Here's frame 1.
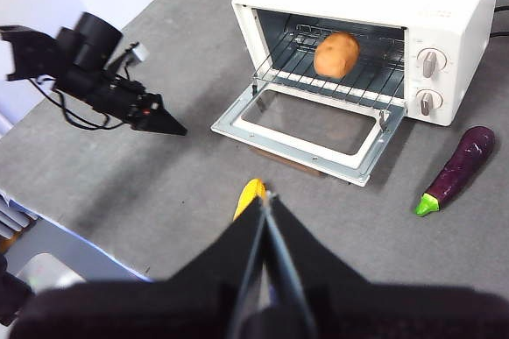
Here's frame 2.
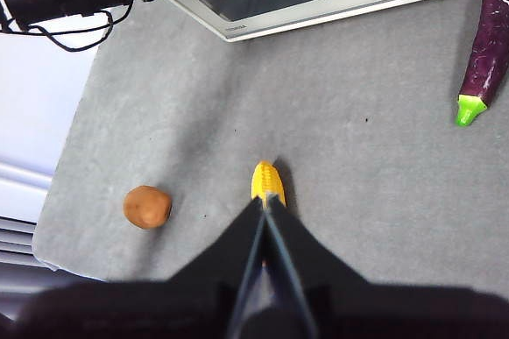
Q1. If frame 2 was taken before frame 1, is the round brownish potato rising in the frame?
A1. yes

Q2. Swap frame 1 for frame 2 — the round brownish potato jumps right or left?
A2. left

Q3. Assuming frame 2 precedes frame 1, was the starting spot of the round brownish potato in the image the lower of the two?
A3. yes

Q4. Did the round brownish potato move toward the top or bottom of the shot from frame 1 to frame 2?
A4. bottom

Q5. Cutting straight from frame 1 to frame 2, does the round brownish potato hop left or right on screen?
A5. left

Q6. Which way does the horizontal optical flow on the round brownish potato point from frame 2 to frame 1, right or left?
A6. right

